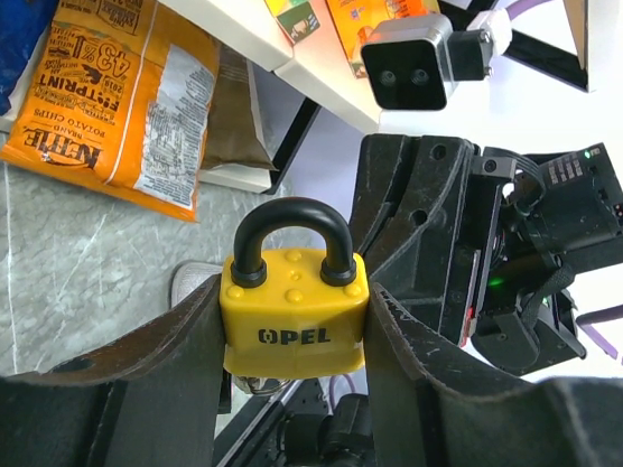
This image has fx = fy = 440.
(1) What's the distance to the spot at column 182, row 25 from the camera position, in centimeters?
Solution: 43.0
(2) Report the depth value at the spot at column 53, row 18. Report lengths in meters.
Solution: 0.361
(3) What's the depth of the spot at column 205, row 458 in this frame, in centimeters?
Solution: 11.1
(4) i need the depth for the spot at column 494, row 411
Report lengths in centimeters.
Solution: 4.3
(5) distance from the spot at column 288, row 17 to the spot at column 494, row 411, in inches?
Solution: 12.3
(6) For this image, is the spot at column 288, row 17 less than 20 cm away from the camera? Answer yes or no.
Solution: No.
